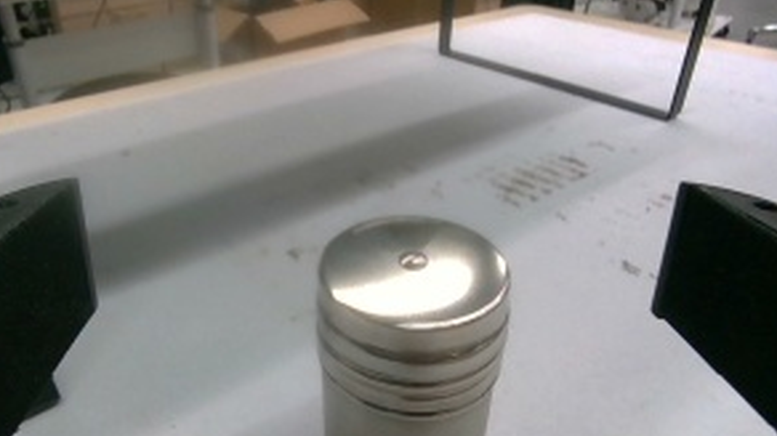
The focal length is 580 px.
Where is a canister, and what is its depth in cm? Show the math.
Location: (413, 275)
Edges: (320, 356), (501, 356)
Span in pixels = 501 - 320 = 181 px
Actual span ≈ 3.7 cm
Distance from the camera = focal length · actual span / span in pixels = 580 · 3.7 / 181 = 11.9 cm
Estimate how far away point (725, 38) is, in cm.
288.1
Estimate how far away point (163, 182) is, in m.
0.324
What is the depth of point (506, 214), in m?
0.286
